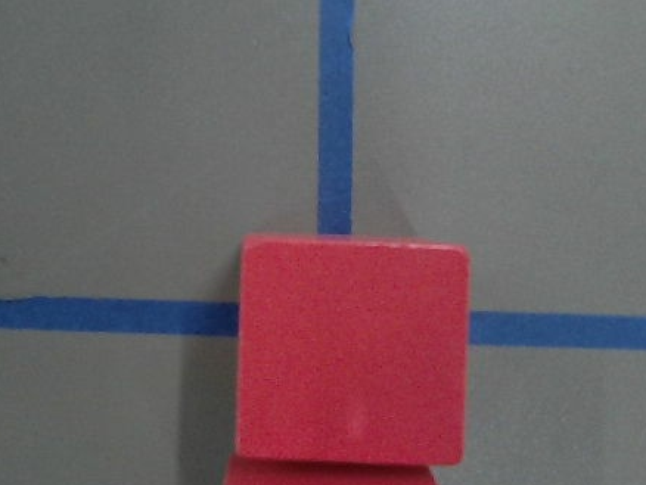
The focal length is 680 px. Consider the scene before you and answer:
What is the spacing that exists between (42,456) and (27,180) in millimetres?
82

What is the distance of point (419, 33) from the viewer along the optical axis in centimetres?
20.0

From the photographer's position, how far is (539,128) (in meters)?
0.204

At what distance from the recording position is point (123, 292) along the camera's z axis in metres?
0.198

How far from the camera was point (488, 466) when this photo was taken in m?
0.209

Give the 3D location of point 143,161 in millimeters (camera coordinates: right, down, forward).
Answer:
(-53, -24, 196)

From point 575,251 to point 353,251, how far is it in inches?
3.43

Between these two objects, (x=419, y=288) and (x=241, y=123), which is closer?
(x=419, y=288)

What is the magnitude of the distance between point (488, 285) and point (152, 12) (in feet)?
0.419

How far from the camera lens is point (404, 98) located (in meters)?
0.200

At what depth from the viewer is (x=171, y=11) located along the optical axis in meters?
0.194

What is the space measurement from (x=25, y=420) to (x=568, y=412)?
6.33 inches

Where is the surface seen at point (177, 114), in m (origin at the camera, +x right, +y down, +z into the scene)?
(-0.043, -0.038, 0.196)

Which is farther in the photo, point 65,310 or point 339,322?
point 65,310

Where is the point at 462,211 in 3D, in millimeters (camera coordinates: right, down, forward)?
(41, -9, 204)

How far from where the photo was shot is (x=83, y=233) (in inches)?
7.73

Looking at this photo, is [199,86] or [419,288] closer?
[419,288]

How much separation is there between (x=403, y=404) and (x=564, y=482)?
0.085 meters

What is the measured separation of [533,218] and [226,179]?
0.091 metres

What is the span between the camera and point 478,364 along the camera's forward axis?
207 millimetres

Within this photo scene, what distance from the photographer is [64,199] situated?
0.641 ft
